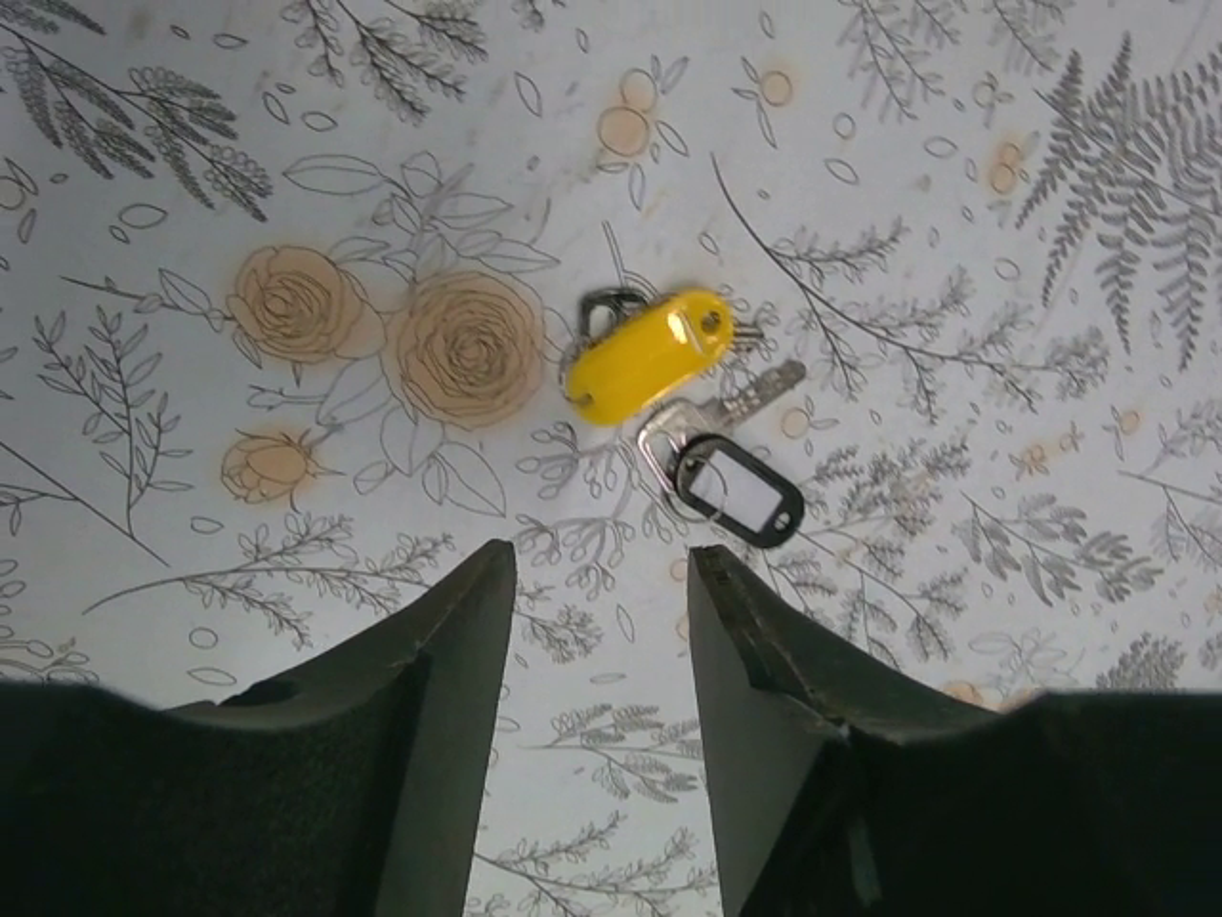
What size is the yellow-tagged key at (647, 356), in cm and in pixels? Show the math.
True size ~ 4.8 cm
Edge pixels: (574, 402), (728, 306)
Size in pixels = sqrt((728 - 574)**2 + (402 - 306)**2) = 181 px
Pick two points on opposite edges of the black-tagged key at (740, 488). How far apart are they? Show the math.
True size ~ 2.1 cm
Edge pixels: (717, 523), (758, 461)
Size in pixels = sqrt((758 - 717)**2 + (523 - 461)**2) = 74 px
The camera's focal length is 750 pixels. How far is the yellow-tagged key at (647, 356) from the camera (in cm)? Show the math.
Depth = focal length * true size / size in pixels = 750 * 4.8 / 181 = 19.9 cm
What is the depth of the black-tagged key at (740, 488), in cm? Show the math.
Depth = focal length * true size / size in pixels = 750 * 2.1 / 74 = 21.3 cm
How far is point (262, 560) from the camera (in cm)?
18.3
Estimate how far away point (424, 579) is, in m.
0.197
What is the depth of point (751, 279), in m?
0.200
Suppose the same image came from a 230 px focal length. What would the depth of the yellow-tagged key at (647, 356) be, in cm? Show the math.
Depth = focal length * true size / size in pixels = 230 * 4.8 / 181 = 6.1 cm
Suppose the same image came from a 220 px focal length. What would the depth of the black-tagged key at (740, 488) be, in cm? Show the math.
Depth = focal length * true size / size in pixels = 220 * 2.1 / 74 = 6.2 cm
